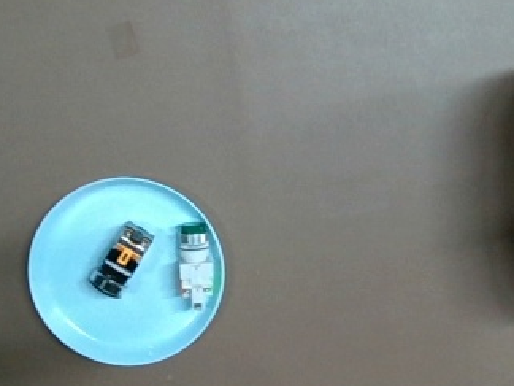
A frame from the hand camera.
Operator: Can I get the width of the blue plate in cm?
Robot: 18.9cm
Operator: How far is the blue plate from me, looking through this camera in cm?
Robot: 60.3cm
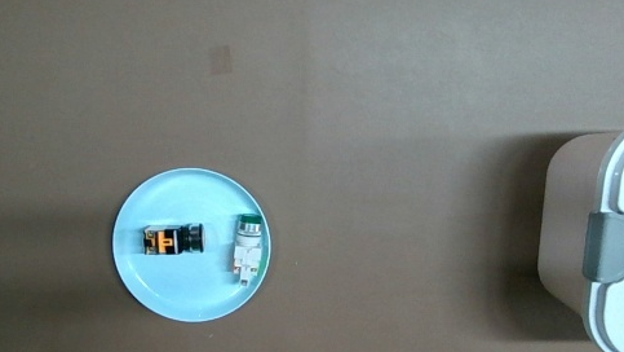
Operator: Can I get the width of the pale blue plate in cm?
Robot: 18.7cm
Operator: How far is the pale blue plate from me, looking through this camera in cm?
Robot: 61.5cm
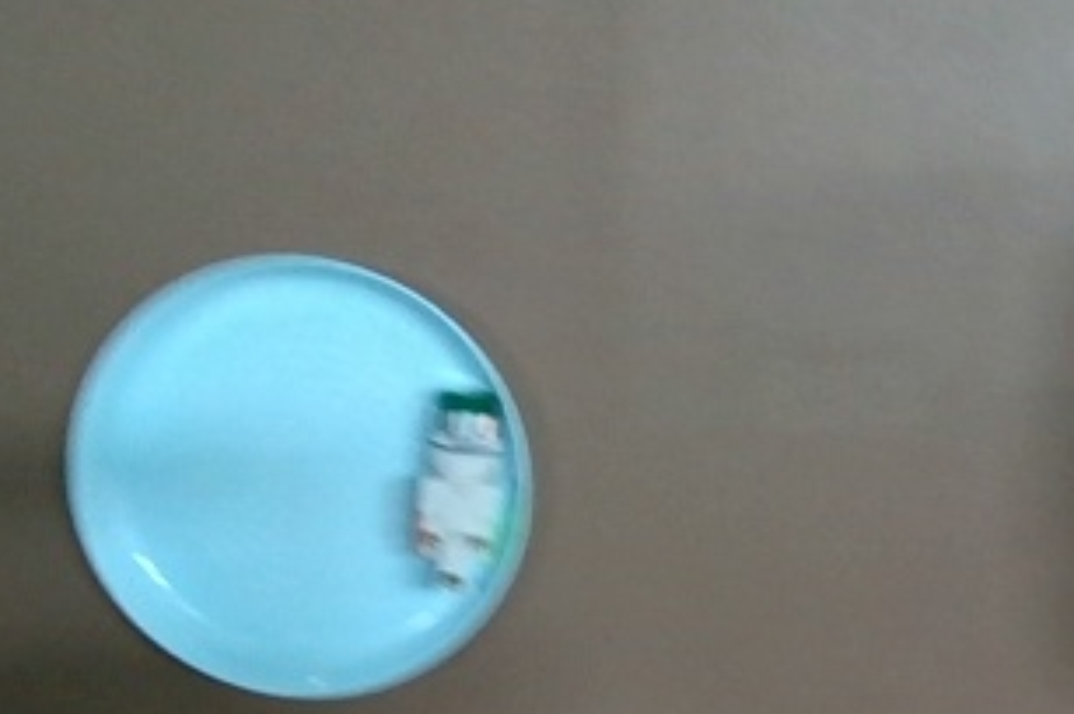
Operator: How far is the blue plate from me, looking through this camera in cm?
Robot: 57.1cm
